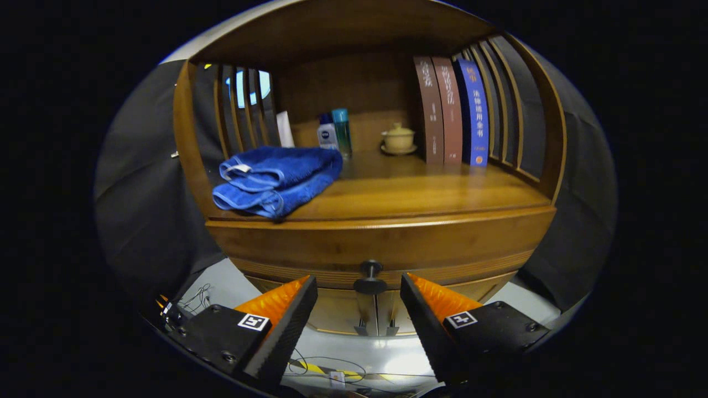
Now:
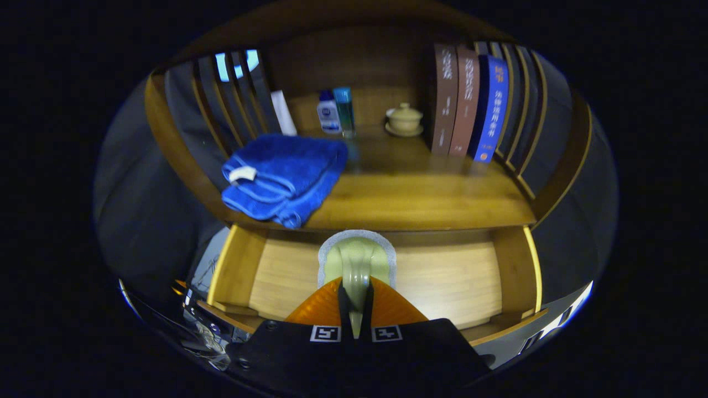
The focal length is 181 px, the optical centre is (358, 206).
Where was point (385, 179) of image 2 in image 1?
[380, 181]
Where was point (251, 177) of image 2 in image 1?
[244, 170]
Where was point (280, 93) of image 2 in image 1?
[284, 114]
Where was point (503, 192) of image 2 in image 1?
[506, 182]
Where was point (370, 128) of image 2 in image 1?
[368, 153]
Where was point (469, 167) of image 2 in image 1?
[467, 170]
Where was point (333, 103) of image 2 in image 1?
[331, 125]
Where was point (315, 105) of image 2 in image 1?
[315, 129]
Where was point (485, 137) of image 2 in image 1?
[475, 138]
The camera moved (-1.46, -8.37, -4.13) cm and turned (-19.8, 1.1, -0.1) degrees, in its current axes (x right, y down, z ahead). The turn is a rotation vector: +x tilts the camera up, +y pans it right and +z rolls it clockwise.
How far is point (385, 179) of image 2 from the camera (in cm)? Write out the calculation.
Same point in image 1: (380, 181)
Lens distortion: small
With the camera's turn undone = (380, 181) rotated by (19.8, -1.1, 0.1) degrees = (379, 111)
Parallax in y = 111 - 179 = -68 px
Pixels from centre = 111 - 206 = -95 px
Depth = (focal length × move down - pixels from centre × move ahead) / parallax = (181 × (-8.37) - (-95) × (-4.13)) / (-68) = (-1514.97 - 392.35) / (-68) = -1907.32 / (-68) = 28.0 cm
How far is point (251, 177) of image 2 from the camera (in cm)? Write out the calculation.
Same point in image 1: (244, 170)
Lens distortion: too large to triangulate
Estimated depth ≈ 22.9 cm
